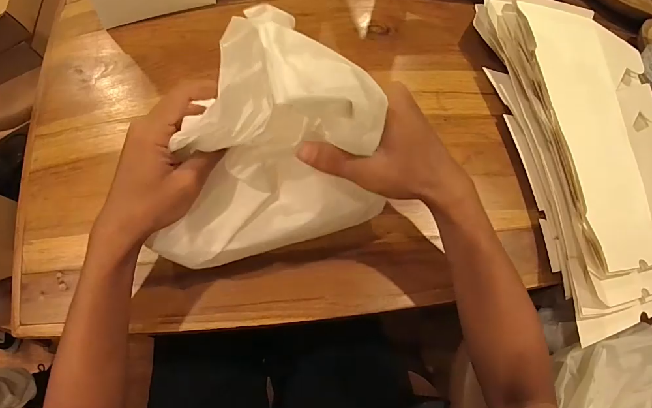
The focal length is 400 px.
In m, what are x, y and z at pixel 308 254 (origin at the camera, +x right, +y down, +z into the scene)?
(-0.016, 0.048, 0.382)

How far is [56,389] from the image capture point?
248 mm

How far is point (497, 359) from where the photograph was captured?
31.1 cm

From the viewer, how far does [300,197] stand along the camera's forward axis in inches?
12.35

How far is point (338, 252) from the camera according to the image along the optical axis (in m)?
0.389

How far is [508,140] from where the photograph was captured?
0.444 metres

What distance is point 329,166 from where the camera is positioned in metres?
0.272

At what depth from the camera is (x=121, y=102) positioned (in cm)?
43.6

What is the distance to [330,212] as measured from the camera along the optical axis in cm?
32.1

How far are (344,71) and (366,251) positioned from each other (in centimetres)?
22.5

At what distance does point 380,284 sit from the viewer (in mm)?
372

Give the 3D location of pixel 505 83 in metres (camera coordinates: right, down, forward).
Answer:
(0.233, -0.152, 0.457)

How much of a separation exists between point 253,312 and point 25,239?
27.9cm

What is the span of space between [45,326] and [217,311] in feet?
0.629

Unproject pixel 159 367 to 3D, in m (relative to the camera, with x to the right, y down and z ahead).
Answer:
(-0.250, 0.252, 0.546)

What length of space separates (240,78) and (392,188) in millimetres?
129

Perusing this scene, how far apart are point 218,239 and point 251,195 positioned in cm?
4.3
